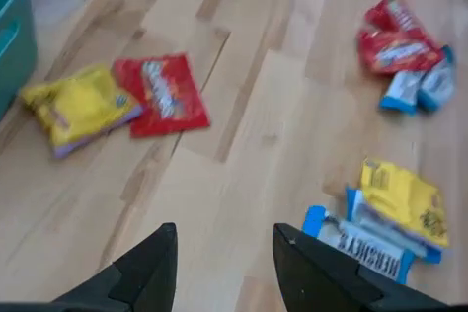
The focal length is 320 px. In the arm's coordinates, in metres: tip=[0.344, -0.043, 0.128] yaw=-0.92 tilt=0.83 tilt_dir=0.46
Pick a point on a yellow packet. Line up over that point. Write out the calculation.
Yellow packet: at (406, 198)
Going straight down, the gripper lands at: (174, 289)
Error right in the image ≈ 0.197 m
Error up in the image ≈ 0.076 m
Image right, in the arm's axes = (cos(yaw), sin(yaw)) = (cos(-0.92), sin(-0.92)) = (0.606, -0.796)
Image up, in the arm's axes = (-sin(yaw), cos(yaw)) = (0.796, 0.606)
Move = error right · image right + error up · image up = 0.197 · (0.606, -0.796) + 0.076 · (0.796, 0.606) = (0.180, -0.111) m
Goal = tip + move = (0.344, -0.043) + (0.180, -0.111) = (0.524, -0.154) m
Length of the move = √(0.180² + (-0.111)²) = 0.211 m
Lined up before the move (within 0.02 m)? 0.211 ≥ 0.02, so no
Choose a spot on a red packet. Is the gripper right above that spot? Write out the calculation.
Red packet: at (156, 78)
Going straight down, the gripper lands at: (174, 289)
Error right in the image ≈ -0.024 m
Error up in the image ≈ 0.180 m
Image right, in the arm's axes = (cos(yaw), sin(yaw)) = (cos(-0.92), sin(-0.92)) = (0.606, -0.796)
Image up, in the arm's axes = (-sin(yaw), cos(yaw)) = (0.796, 0.606)
Move = error right · image right + error up · image up = -0.024 · (0.606, -0.796) + 0.180 · (0.796, 0.606) = (0.129, 0.128) m
Goal = tip + move = (0.344, -0.043) + (0.129, 0.128) = (0.473, 0.085) m
Length of the move = √(0.129² + 0.128²) = 0.182 m
Lined up (within 0.02 m)? 0.182 ≥ 0.02, so no
